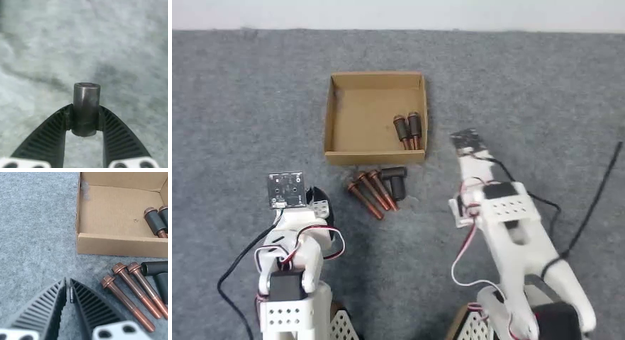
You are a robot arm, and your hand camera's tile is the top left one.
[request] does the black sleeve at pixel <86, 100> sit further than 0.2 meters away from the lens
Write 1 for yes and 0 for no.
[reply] 0
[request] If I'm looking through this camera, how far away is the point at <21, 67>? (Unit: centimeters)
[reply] 14
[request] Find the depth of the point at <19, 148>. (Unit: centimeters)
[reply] 9
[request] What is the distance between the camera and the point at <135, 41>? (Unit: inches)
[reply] 5
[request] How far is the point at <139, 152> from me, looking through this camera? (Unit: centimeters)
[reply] 8
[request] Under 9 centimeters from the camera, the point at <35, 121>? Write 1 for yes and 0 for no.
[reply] 0
